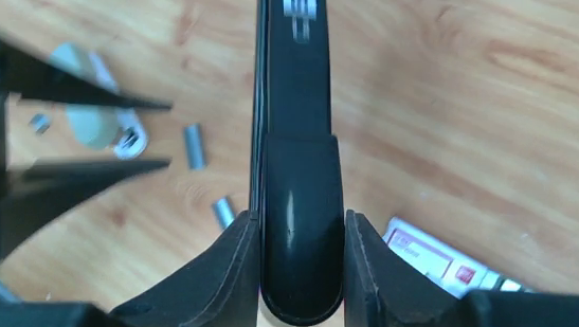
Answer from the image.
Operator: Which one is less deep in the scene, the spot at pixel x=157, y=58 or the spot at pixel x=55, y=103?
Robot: The spot at pixel x=55, y=103
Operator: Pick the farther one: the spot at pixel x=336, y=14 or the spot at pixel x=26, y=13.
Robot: The spot at pixel x=26, y=13
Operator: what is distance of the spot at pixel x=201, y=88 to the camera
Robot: 374mm
